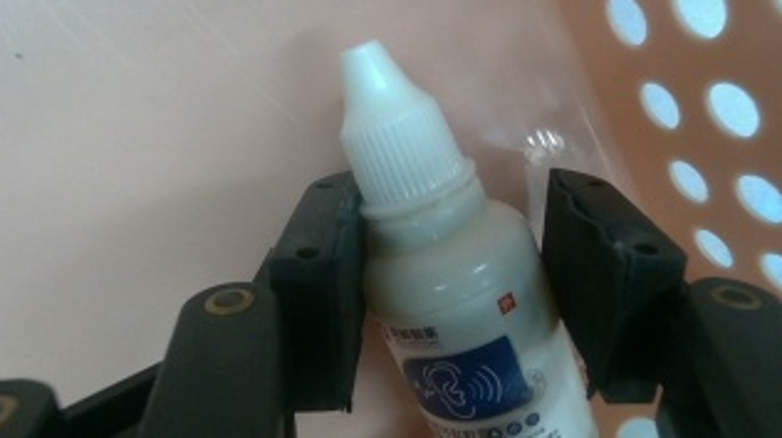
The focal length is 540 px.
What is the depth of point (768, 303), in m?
0.071
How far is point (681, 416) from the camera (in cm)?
7.2
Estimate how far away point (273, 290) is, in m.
0.074
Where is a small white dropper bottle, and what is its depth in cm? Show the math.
Location: (461, 325)
Endpoints: (370, 303), (533, 244)
Size in the image = sqrt((533 - 370)^2 + (303 - 244)^2) = 173 px
Real size: about 2.9 cm
Depth = focal length * real size / size in the image = 540 * 2.9 / 173 = 9.1 cm
